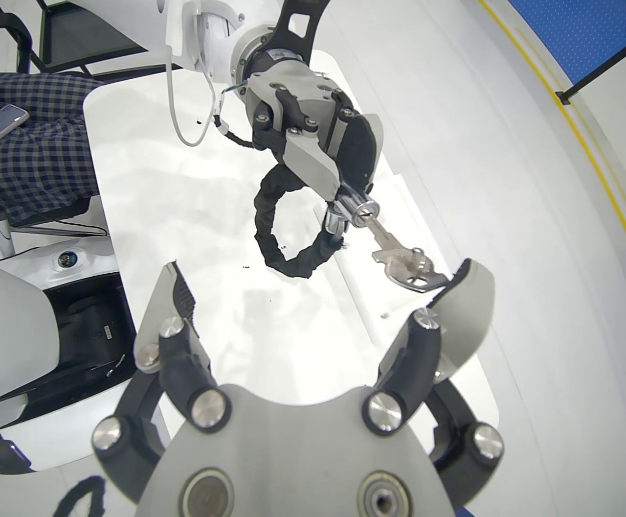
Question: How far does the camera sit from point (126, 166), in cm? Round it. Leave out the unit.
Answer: 44

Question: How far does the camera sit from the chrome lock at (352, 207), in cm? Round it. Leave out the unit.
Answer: 14

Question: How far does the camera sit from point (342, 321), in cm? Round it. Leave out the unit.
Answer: 46

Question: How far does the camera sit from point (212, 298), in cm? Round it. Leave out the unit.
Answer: 42

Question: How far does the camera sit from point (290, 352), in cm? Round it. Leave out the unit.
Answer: 43

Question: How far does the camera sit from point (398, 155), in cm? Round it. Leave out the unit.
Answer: 132

